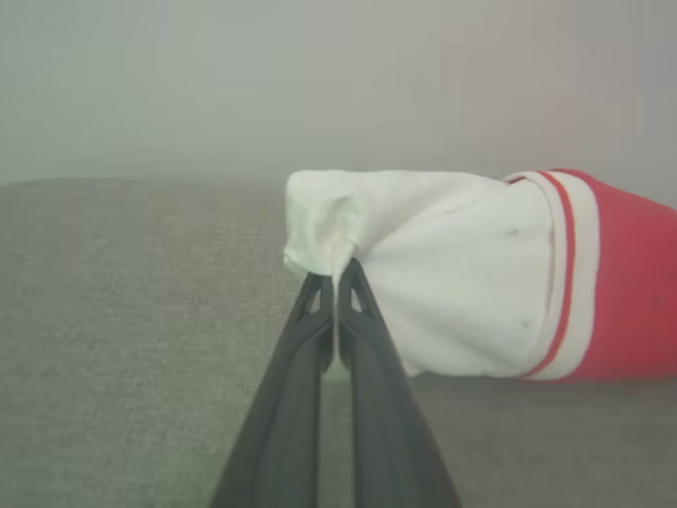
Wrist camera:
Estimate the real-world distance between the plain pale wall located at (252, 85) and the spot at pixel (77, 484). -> 35.3 centimetres
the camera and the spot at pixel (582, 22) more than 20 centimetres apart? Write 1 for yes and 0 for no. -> 1
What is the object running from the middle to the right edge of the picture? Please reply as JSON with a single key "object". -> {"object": "a piece of white and red fabric"}
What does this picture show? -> It shows a dark gripper at the end of a white and red piece of fabric lying on a grey surface.
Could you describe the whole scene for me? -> A dark two-fingered gripper reaches up from the bottom of the view and meets the end of a white cloth item with a red section and a red stripe. The cloth lies on a plain grey surface, with a pale, blank background behind it. The picture looks a little hazy and soft.
